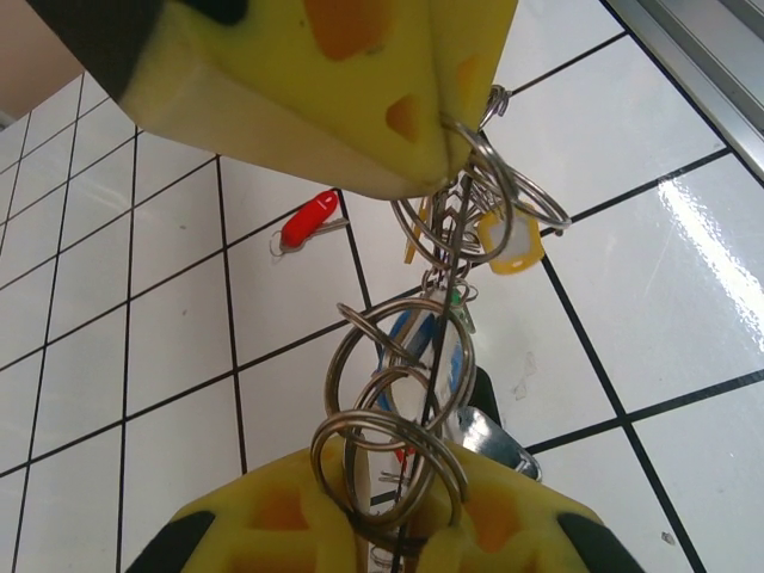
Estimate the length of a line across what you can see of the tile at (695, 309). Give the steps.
Physical span: about 9.4 cm
Endpoints: (643, 195), (727, 378)
Span in the image = sqrt((727 - 643)^2 + (378 - 195)^2) = 201 px
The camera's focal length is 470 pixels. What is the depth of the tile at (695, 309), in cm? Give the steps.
Depth = focal length * physical span / span in the image = 470 * 9.4 / 201 = 22.0 cm
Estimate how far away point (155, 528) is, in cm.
28.5
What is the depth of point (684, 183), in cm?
22.7
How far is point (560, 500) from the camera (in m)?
0.07
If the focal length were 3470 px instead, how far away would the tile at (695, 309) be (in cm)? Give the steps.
Depth = focal length * physical span / span in the image = 3470 * 9.4 / 201 = 162.3 cm
